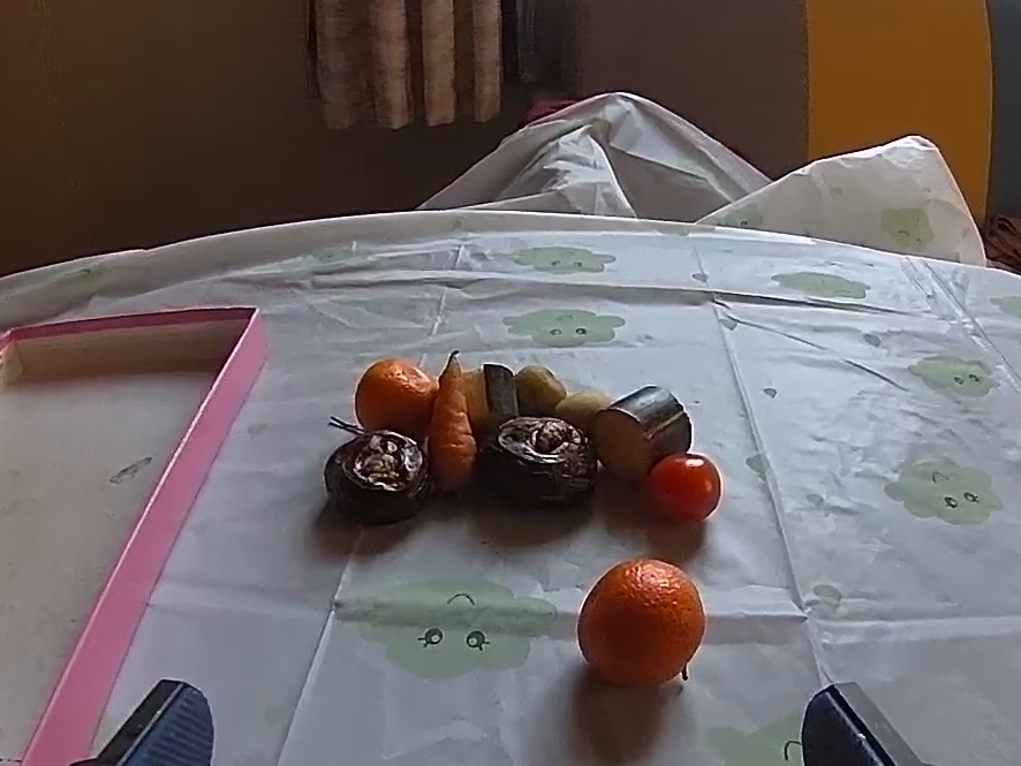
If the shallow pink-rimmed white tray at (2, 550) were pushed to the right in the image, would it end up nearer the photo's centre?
yes
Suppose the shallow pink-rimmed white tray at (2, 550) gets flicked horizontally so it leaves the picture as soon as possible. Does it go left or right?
left
